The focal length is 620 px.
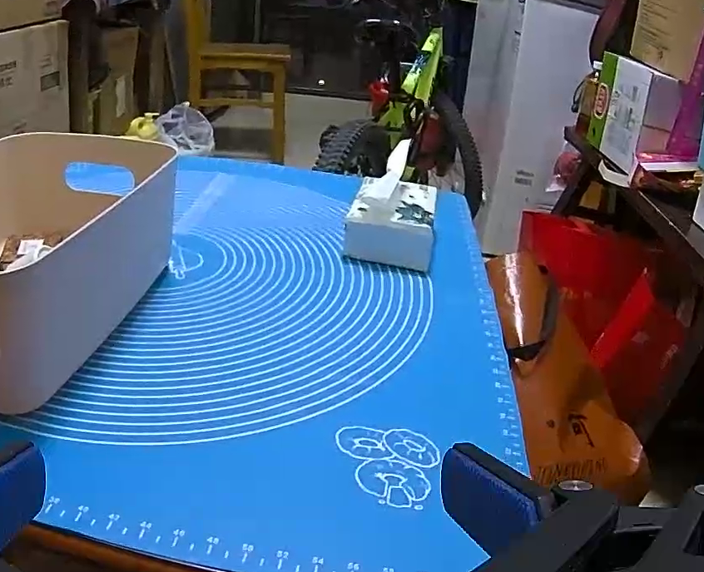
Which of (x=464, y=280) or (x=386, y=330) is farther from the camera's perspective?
(x=464, y=280)

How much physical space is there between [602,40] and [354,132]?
791 mm

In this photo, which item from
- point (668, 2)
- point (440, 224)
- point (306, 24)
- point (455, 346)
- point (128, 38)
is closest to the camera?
point (455, 346)

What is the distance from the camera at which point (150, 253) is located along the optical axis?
20.45 inches

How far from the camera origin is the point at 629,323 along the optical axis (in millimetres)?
998

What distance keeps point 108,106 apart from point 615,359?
5.315 ft

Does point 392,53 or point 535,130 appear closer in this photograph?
point 392,53

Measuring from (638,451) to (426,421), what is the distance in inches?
22.82

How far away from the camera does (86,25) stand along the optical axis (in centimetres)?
142.5

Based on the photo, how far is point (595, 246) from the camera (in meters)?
1.237

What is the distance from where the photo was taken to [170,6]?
2066 millimetres

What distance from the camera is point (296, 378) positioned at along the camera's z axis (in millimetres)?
470

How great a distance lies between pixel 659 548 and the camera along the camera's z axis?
7.1cm

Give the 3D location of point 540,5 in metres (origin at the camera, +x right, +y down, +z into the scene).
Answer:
(0.533, -0.753, 1.518)

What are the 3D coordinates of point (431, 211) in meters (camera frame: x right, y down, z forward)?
(0.088, -0.081, 0.675)

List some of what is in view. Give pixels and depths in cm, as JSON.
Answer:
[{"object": "bicycle", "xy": [407, 113], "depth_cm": 133.3}, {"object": "mat", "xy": [274, 354], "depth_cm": 49.4}]

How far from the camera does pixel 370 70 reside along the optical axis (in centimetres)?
348.1

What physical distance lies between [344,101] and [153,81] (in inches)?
59.70
